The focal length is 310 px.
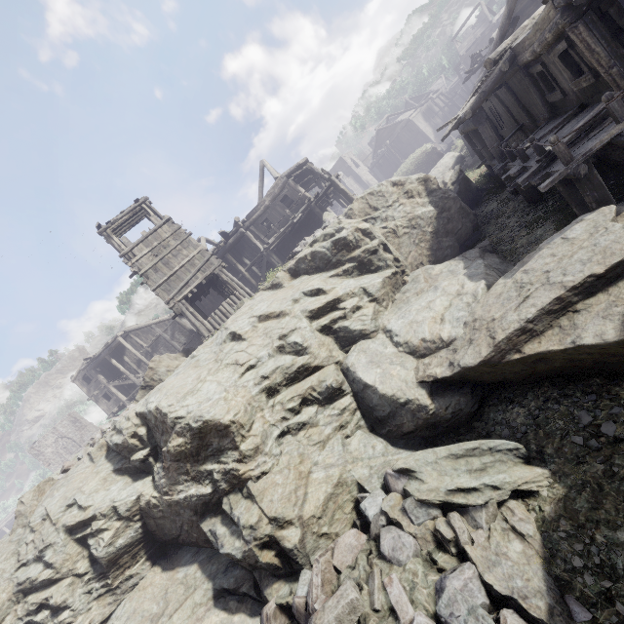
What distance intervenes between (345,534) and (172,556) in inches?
242

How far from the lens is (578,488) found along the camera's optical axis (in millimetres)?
5160

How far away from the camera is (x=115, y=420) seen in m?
12.3

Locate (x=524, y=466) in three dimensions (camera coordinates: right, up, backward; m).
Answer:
(4.08, -2.97, -6.00)

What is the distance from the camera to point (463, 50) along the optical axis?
4497 cm

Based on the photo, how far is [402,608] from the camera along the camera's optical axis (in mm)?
4949

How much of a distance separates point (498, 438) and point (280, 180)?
74.0ft

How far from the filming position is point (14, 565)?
9172 millimetres

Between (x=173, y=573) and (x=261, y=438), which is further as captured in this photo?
(x=173, y=573)

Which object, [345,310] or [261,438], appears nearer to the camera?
[261,438]

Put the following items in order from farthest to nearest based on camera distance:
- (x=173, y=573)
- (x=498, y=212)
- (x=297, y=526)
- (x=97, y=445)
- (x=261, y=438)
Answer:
(x=498, y=212) → (x=97, y=445) → (x=173, y=573) → (x=261, y=438) → (x=297, y=526)

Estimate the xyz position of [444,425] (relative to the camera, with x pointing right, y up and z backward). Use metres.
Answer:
(3.33, -2.87, -7.88)

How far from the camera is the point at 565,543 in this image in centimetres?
478

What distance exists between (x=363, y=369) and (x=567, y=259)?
5.36 m

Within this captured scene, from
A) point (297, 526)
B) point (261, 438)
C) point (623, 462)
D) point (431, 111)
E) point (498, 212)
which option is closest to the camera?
point (623, 462)

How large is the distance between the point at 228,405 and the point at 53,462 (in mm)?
46650

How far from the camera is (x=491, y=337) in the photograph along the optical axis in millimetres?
6648

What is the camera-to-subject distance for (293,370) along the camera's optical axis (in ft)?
30.3

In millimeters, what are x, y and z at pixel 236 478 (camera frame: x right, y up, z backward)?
(-1887, -4152, -7793)

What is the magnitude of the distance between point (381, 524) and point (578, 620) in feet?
10.2

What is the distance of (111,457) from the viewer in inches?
400

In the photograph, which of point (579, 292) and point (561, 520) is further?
point (579, 292)

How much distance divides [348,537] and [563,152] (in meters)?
10.1
